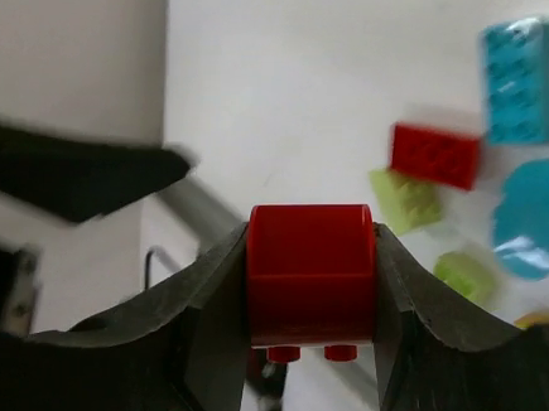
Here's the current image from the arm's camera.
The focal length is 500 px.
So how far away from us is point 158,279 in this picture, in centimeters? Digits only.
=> 76.3
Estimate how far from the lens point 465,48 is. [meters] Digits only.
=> 0.278
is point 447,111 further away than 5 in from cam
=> yes
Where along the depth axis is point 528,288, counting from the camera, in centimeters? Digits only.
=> 26.8
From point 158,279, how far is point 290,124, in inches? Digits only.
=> 16.4
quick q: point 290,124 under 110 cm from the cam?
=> yes
